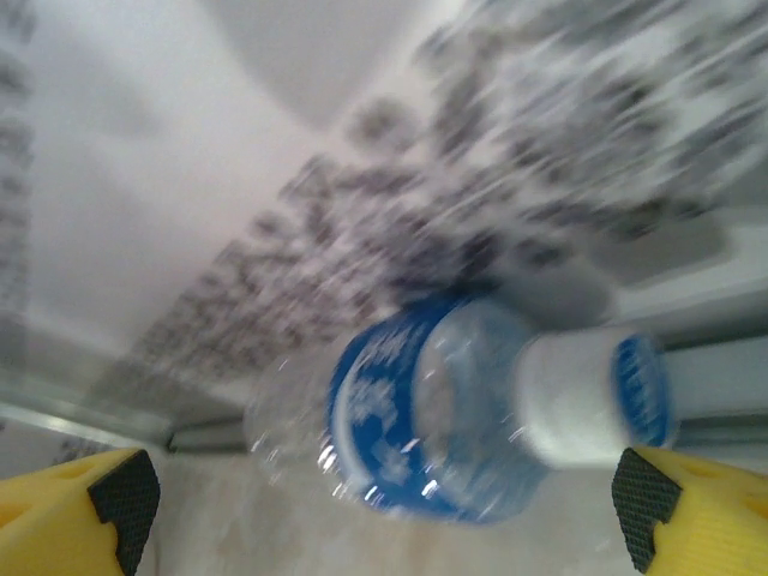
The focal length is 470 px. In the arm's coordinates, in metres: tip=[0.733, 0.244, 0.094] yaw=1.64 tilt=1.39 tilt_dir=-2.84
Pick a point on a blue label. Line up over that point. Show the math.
Blue label: pixel (377, 447)
Spot straight below the gripper: (597, 550)
Offset right in the picture ≈ -0.022 m
Offset up in the picture ≈ 0.020 m
Picture right, in the arm's axes = (cos(yaw), sin(yaw)) = (cos(1.64), sin(1.64)) = (-0.069, 0.998)
Picture up, in the arm's axes = (-sin(yaw), cos(yaw)) = (-0.998, -0.069)
Move = offset right × picture right + offset up × picture up = -0.022 × (-0.069, 0.998) + 0.020 × (-0.998, -0.069) = (-0.018, -0.023) m
Goal = tip + move = (0.733, 0.244) + (-0.018, -0.023) = (0.715, 0.221) m
Length of the move = √((-0.018)² + (-0.023)²) = 0.029 m
Lined up already (within 0.02 m)? 0.029 ≥ 0.02, so no
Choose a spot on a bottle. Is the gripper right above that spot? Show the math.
Bottle: pixel (403, 413)
Spot straight below the gripper: (597, 550)
Offset right in the picture ≈ -0.008 m
Offset up in the picture ≈ 0.023 m
Picture right, in the arm's axes = (cos(yaw), sin(yaw)) = (cos(1.64), sin(1.64)) = (-0.069, 0.998)
Picture up, in the arm's axes = (-sin(yaw), cos(yaw)) = (-0.998, -0.069)
Move = offset right × picture right + offset up × picture up = -0.008 × (-0.069, 0.998) + 0.023 × (-0.998, -0.069) = (-0.022, -0.010) m
Goal = tip + move = (0.733, 0.244) + (-0.022, -0.010) = (0.711, 0.234) m
Length of the move = √((-0.022)² + (-0.010)²) = 0.024 m
Lined up (within 0.02 m)? 0.024 ≥ 0.02, so no
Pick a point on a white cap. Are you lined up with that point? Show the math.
White cap: pixel (591, 395)
Spot straight below the gripper: (597, 550)
Offset right in the picture ≈ 0.030 m
Offset up in the picture ≈ 0.015 m
Picture right, in the arm's axes = (cos(yaw), sin(yaw)) = (cos(1.64), sin(1.64)) = (-0.069, 0.998)
Picture up, in the arm's axes = (-sin(yaw), cos(yaw)) = (-0.998, -0.069)
Move = offset right × picture right + offset up × picture up = 0.030 × (-0.069, 0.998) + 0.015 × (-0.998, -0.069) = (-0.017, 0.029) m
Goal = tip + move = (0.733, 0.244) + (-0.017, 0.029) = (0.716, 0.273) m
Length of the move = √((-0.017)² + 0.029²) = 0.034 m
Lined up (within 0.02 m)? 0.034 ≥ 0.02, so no
